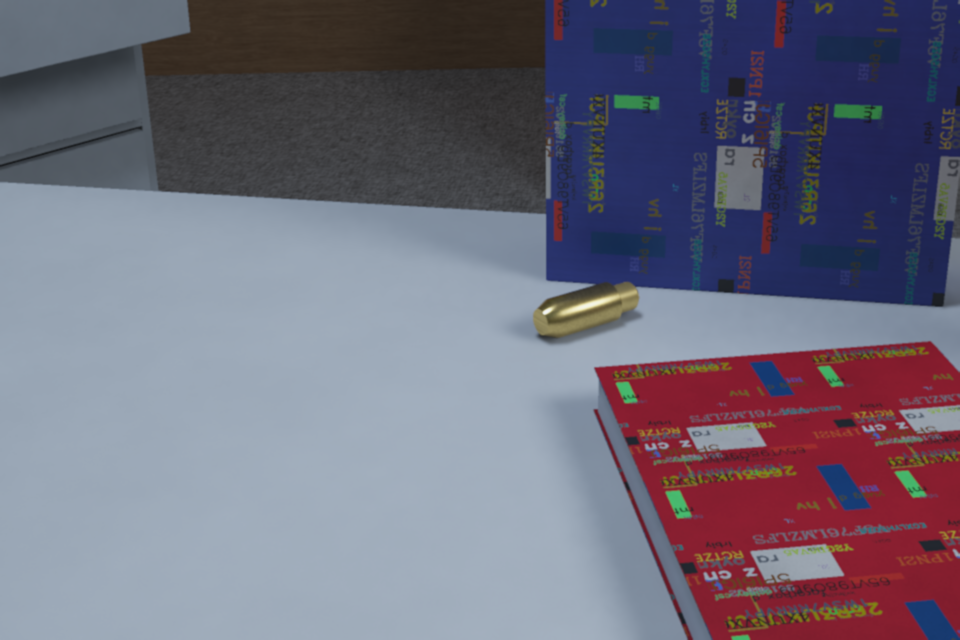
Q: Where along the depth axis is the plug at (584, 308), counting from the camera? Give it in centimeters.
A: About 69.9 cm
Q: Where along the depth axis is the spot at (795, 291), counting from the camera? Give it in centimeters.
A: About 73.8 cm
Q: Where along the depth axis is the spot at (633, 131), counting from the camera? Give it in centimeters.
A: About 72.1 cm
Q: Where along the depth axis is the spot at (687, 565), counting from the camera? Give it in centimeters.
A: About 49.9 cm
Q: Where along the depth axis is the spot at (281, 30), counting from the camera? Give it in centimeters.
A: About 345.8 cm
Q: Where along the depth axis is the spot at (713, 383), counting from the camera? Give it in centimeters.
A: About 61.6 cm
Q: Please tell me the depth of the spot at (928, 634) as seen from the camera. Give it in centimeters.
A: About 46.4 cm
